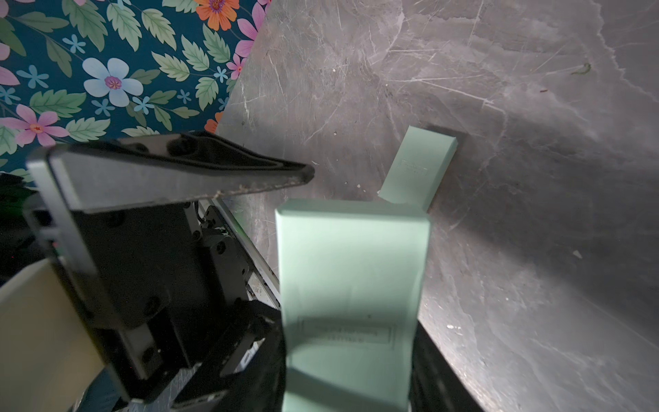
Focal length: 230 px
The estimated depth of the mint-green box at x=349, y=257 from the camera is 3 in.
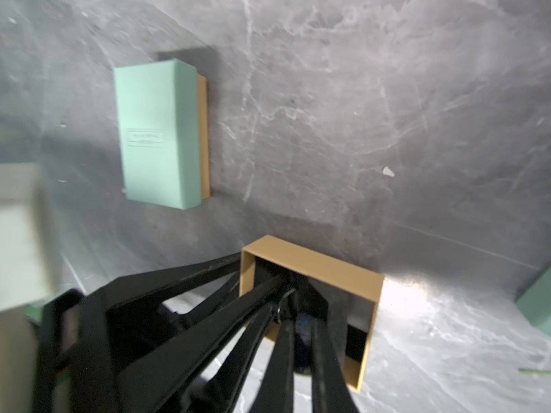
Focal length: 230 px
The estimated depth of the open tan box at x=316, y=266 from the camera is 5 in.
